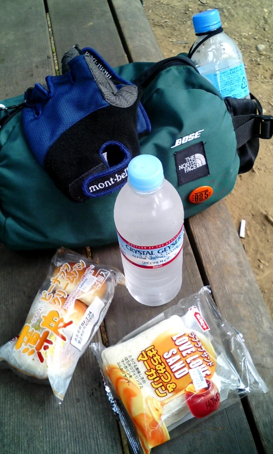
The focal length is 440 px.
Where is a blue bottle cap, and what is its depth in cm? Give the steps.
Pixel: (145, 173)
Edge pixels: (145, 154), (145, 191)
Size in the image = 191 − 154 = 37 px
True size ≈ 3.3 cm
Depth = focal length × true size ÷ size in the image = 440 × 3.3 ÷ 37 = 39.2 cm
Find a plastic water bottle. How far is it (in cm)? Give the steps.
Pixel: (150, 233)
Edge pixels: (143, 154), (156, 305)
Size in the image = √((156 − 143)² + (305 − 154)²) = 152 px
True size ≈ 16.6 cm
Depth = focal length × true size ÷ size in the image = 440 × 16.6 ÷ 152 = 48.1 cm
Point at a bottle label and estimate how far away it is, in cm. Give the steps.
Pixel: (152, 251)
Edge pixels: (123, 255), (181, 248)
Size in the image = √((181 − 123)² + (255 − 248)²) = 58 px
True size ≈ 6.1 cm
Depth = focal length × true size ÷ size in the image = 440 × 6.1 ÷ 58 = 46.3 cm
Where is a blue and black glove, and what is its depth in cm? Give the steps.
Pixel: (85, 125)
Edge pixels: (76, 46), (89, 197)
Size in the image = √((89 − 76)² + (197 − 46)²) = 152 px
True size ≈ 16.9 cm
Depth = focal length × true size ÷ size in the image = 440 × 16.9 ÷ 152 = 48.9 cm
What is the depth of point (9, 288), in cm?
53.2
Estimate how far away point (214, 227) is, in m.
0.570
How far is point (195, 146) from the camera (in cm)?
52.3
